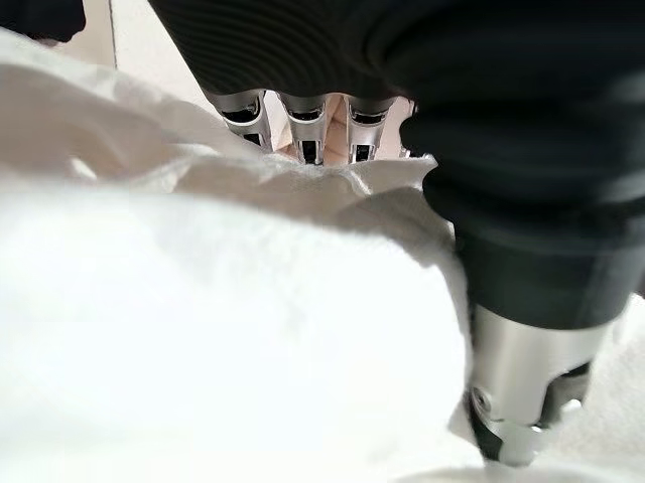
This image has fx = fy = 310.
- How far away does the spot at x=490, y=443 sit from the point where this was shot, in meters?
- About 0.081 m.
- How far does the camera sit from the spot at x=36, y=329, in meters?
- About 0.064 m.
- Relative to the camera, is the spot at x=98, y=146 nearer than the spot at x=534, y=193? True or false?
- False.
- Which is closer: the spot at x=504, y=413, the spot at x=122, y=27?
- The spot at x=504, y=413.
- Let me check the distance from the spot at x=36, y=329 to the spot at x=98, y=146. In meters, please.
- About 0.079 m.
- What's the distance from my viewpoint to the spot at x=104, y=20, in meters?
- About 0.481 m.
- How far apart are the spot at x=490, y=443 and the spot at x=122, y=27 in real space, point to point, in meters?
- About 0.725 m.
